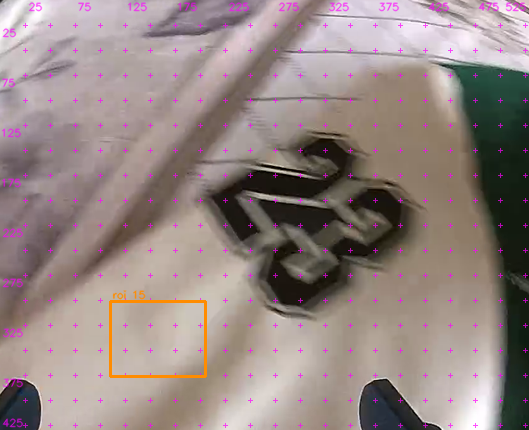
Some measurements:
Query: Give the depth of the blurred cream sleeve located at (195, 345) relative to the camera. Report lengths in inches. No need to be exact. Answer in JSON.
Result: {"answer_in": 8}
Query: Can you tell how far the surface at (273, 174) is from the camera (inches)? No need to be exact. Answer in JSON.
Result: {"answer_in": 11}
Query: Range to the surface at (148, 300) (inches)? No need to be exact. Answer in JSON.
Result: {"answer_in": 9}
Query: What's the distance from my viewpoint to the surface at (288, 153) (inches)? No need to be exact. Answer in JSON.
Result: {"answer_in": 11}
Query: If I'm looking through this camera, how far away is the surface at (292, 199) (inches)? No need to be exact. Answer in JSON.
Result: {"answer_in": 10}
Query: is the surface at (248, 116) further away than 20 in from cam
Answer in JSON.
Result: {"answer": false}
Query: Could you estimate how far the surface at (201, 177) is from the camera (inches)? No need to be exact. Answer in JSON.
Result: {"answer_in": 11}
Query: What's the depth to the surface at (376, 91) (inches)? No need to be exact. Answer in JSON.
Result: {"answer_in": 12}
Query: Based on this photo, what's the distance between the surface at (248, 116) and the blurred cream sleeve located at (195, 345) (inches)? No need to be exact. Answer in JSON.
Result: {"answer_in": 7}
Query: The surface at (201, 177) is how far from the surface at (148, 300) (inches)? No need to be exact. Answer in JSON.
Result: {"answer_in": 4}
